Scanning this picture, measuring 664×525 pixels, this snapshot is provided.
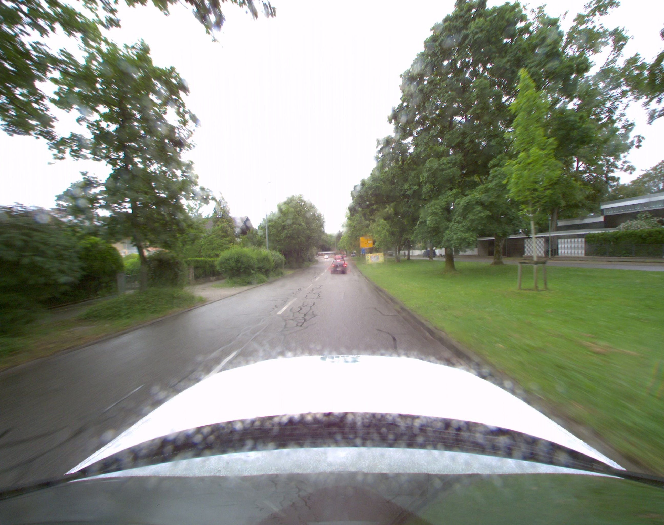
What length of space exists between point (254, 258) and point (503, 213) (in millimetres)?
17207

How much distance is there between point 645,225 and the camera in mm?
25494

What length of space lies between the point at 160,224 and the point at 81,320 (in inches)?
145

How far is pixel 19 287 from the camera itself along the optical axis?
5474 mm

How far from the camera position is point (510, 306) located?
6551mm

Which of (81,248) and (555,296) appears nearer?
(81,248)

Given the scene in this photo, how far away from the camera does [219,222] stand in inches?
1440

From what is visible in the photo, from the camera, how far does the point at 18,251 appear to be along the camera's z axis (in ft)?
15.6

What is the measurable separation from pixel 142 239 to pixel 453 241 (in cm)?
1374

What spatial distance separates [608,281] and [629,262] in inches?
684

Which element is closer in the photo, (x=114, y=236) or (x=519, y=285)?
(x=114, y=236)

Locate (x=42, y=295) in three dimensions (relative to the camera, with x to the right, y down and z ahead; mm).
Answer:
(-6866, 791, 5793)

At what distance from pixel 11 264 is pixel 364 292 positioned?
10.5m

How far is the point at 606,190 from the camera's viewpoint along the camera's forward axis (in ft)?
104

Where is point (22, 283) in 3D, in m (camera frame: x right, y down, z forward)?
(-6.52, 0.47, 5.15)

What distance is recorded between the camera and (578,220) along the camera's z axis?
33.9 metres

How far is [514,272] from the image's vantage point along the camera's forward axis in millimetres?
15166

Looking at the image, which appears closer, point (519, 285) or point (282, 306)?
point (282, 306)

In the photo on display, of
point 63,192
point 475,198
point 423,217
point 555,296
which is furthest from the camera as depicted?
point 423,217

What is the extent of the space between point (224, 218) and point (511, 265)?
36.1m

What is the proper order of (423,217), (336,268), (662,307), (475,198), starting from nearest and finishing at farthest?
(662,307) → (475,198) → (423,217) → (336,268)

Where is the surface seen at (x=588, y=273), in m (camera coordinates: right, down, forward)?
(12.63, 0.60, 12.48)

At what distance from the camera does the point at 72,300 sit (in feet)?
31.6
